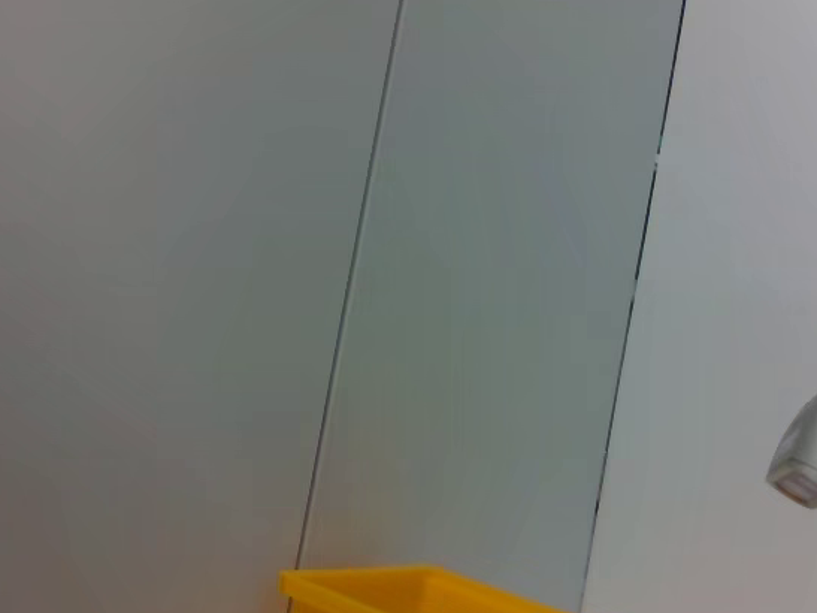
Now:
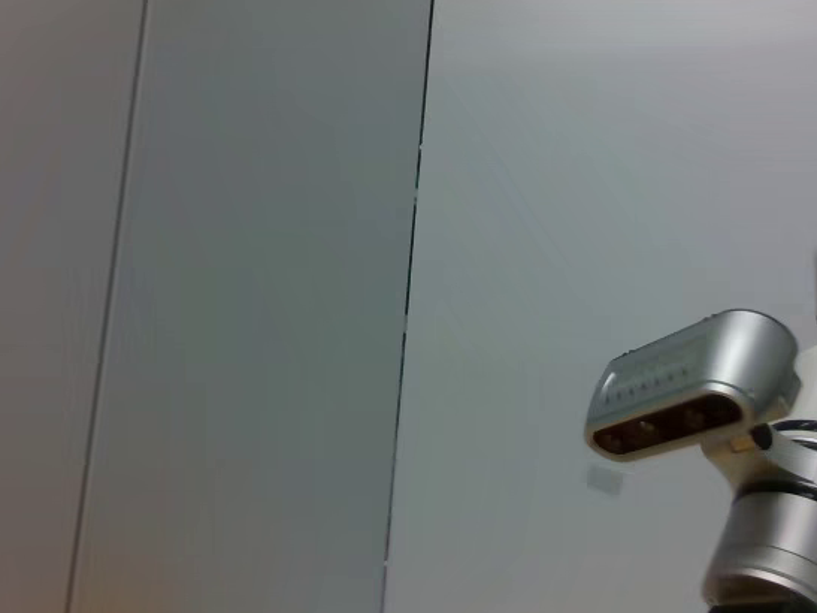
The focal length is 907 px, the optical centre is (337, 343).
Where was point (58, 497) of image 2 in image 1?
[308, 398]
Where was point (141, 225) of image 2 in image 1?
[397, 133]
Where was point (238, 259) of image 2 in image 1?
[483, 175]
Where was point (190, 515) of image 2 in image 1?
[421, 430]
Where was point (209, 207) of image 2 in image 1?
[461, 118]
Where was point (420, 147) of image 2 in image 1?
[673, 64]
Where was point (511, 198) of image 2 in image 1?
[776, 122]
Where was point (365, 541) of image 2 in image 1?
[580, 477]
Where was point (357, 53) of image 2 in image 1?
out of view
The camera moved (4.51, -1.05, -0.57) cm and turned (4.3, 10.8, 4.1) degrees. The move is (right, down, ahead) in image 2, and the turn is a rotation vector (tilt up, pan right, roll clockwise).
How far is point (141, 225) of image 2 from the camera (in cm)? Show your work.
Match in image 1: (397, 133)
Lens distortion: small
Without the rotation = (397, 133) rotated by (-4.3, -10.8, -4.1) degrees = (213, 205)
Shift in x = 213 - 141 = 72 px
Pixels from centre = 213 - 337 = -124 px
Depth = (focal length * move right - pixels from centre * move ahead) / shift = (907 * 4.51 - (-124) * (-0.57)) / 72 = (4090.57 - 70.68) / 72 = 4019.89 / 72 = 55.8 cm
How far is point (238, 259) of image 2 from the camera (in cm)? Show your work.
Match in image 1: (483, 175)
Lens distortion: small
Without the rotation = (483, 175) rotated by (-4.3, -10.8, -4.1) degrees = (301, 242)
Shift in x = 301 - 238 = 63 px
Pixels from centre = 301 - 337 = -36 px
Depth = (focal length * move right - pixels from centre * move ahead) / shift = (907 * 4.51 - (-36) * (-0.57)) / 63 = (4090.57 - 20.52) / 63 = 4070.05 / 63 = 64.6 cm
